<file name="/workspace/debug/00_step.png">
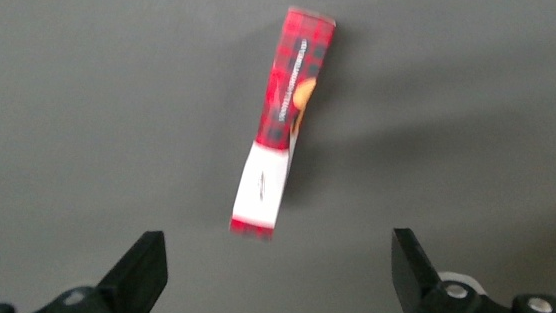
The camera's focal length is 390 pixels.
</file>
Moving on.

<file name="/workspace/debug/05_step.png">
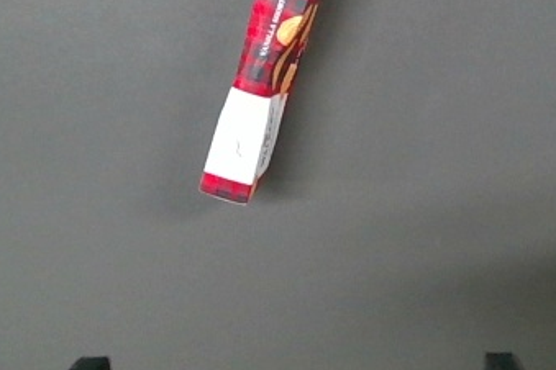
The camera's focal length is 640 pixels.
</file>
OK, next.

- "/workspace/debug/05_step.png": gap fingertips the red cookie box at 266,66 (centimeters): 37.9
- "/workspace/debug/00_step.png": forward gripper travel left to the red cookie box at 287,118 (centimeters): 18.6
